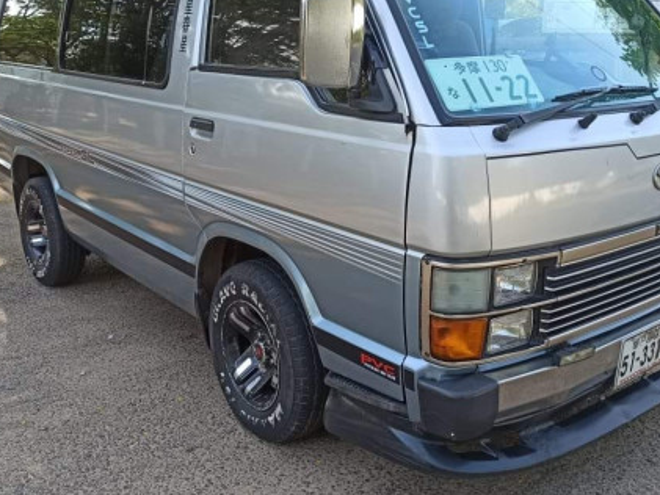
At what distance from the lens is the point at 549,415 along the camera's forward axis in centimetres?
263

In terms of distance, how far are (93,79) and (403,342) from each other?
2.63 meters

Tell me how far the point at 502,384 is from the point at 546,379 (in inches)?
7.9

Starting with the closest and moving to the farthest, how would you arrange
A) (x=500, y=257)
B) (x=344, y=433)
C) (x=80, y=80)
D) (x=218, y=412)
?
1. (x=500, y=257)
2. (x=344, y=433)
3. (x=218, y=412)
4. (x=80, y=80)

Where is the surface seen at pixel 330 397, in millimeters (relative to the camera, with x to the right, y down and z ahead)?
(0, 571, 2817)

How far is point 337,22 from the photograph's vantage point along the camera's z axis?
2.25 metres

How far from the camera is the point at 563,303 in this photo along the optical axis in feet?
8.09

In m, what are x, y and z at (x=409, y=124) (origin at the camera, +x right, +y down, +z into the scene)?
(0.25, -0.39, 2.29)

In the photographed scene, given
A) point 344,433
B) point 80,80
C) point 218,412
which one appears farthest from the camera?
point 80,80

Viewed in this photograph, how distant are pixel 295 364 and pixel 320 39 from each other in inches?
50.6

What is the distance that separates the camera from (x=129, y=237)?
4.02 meters

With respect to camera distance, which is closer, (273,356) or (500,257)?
(500,257)

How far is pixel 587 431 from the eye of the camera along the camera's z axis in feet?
8.72

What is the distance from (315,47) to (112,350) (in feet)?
8.48

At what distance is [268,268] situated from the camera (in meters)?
3.09

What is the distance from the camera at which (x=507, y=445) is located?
101 inches

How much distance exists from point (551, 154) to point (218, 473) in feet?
6.10

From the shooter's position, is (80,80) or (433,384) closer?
(433,384)

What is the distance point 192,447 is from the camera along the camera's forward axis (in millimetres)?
3260

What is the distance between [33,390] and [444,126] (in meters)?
2.65

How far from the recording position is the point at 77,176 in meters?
4.48

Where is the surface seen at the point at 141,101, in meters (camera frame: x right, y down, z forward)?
(-0.95, -0.74, 3.61)
